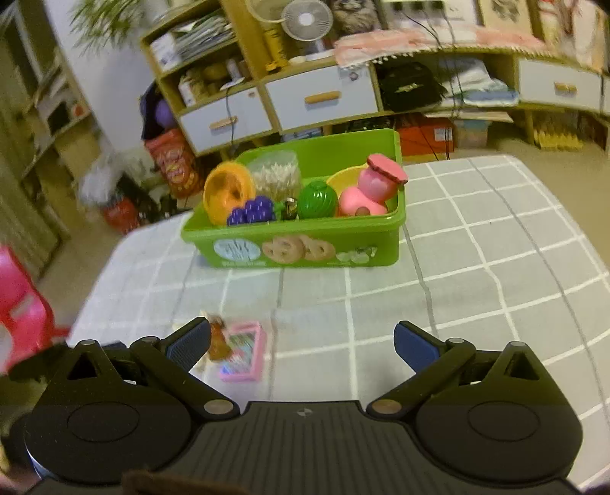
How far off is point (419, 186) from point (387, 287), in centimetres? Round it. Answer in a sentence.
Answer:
In the real scene, point (387, 287) and point (419, 186) are separated by 17 cm, point to point.
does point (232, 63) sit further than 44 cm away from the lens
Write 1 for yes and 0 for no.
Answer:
1
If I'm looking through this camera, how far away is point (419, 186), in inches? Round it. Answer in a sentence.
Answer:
Looking through the camera, point (419, 186) is about 14 in away.
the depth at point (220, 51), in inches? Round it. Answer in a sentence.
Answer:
The estimated depth of point (220, 51) from the camera is 36 in.
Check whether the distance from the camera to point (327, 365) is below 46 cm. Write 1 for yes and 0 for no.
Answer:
1
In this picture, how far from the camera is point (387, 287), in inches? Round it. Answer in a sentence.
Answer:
Point (387, 287) sits 10 in from the camera.
